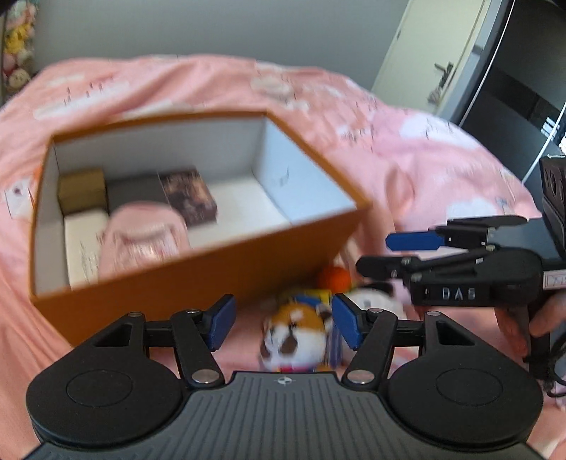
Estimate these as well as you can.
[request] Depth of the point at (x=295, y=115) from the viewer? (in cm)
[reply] 61.0 centimeters
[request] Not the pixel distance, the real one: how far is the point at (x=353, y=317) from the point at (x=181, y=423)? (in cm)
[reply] 7.8 centimeters
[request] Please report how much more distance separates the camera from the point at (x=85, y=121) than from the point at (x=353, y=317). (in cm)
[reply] 22.2 centimeters
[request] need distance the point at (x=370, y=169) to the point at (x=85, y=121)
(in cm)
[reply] 47.1 centimeters
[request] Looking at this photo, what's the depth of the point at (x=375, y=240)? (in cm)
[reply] 31.1 centimeters
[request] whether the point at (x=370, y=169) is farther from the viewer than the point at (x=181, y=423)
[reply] yes
